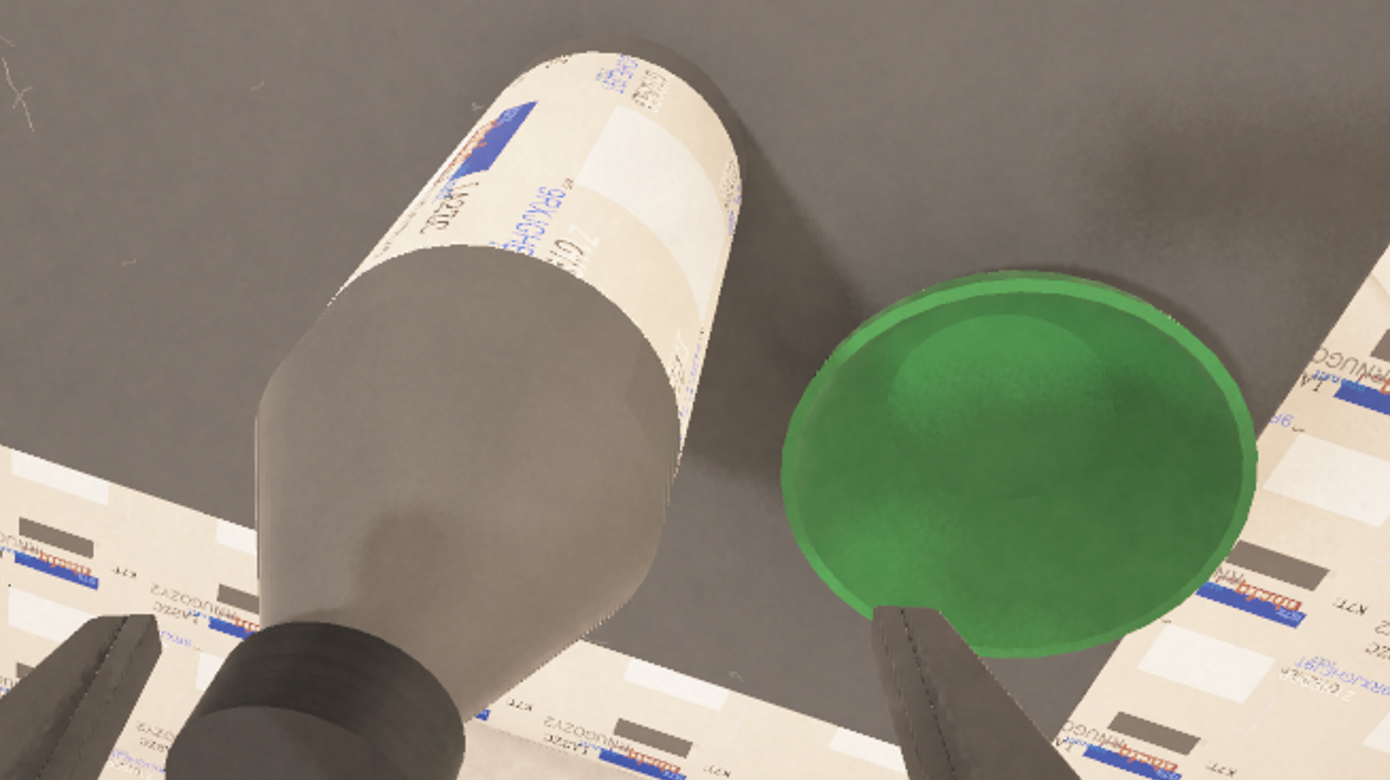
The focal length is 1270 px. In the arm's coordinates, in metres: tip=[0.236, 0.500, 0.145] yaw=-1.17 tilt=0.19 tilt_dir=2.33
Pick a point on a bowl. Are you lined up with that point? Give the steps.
Bowl: pixel (1021, 462)
Spot straight below the gripper: (731, 35)
Gap right in the picture: about 0.077 m
Gap up in the picture: about -0.103 m
Picture right, in the arm's axes = (cos(yaw), sin(yaw)) = (cos(-1.17), sin(-1.17)) = (0.390, -0.921)
Picture up, in the arm's axes = (-sin(yaw), cos(yaw)) = (0.921, 0.390)
Move = gap right * picture right + gap up * picture up = 0.077 * (0.390, -0.921) + (-0.103) * (0.921, 0.390) = (-0.065, -0.111) m
Target = tip + move = (0.236, 0.500) + (-0.065, -0.111) = (0.171, 0.389) m
Length of the move = sqrt((-0.065)^2 + (-0.111)^2) = 0.129 m
Lined up (within 0.02 m)? 0.129 >= 0.02, so no
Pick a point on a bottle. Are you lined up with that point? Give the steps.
Bottle: pixel (464, 464)
Spot straight below the gripper: (731, 35)
Gap right in the picture: about -0.017 m
Gap up in the picture: about -0.012 m
Picture right, in the arm's axes = (cos(yaw), sin(yaw)) = (cos(-1.17), sin(-1.17)) = (0.390, -0.921)
Picture up, in the arm's axes = (-sin(yaw), cos(yaw)) = (0.921, 0.390)
Move = gap right * picture right + gap up * picture up = -0.017 * (0.390, -0.921) + (-0.012) * (0.921, 0.390) = (-0.018, 0.011) m
Target = tip + move = (0.236, 0.500) + (-0.018, 0.011) = (0.218, 0.511) m
Length of the move = sqrt((-0.018)^2 + 0.011^2) = 0.021 m
Lined up (within 0.02 m)? 0.021 >= 0.02, so no
